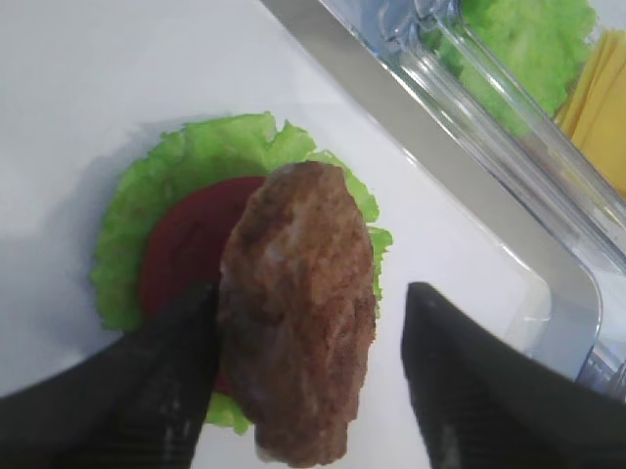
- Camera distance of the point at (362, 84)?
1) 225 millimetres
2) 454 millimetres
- 1
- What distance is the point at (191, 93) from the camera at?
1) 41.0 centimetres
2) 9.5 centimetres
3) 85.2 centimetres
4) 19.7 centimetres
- 4
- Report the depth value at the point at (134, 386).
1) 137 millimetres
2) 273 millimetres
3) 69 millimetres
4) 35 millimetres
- 3
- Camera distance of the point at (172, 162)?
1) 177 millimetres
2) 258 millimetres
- 1
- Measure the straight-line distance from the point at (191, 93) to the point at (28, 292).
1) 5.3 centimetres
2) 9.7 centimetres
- 2
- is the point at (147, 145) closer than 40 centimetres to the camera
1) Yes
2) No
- 1
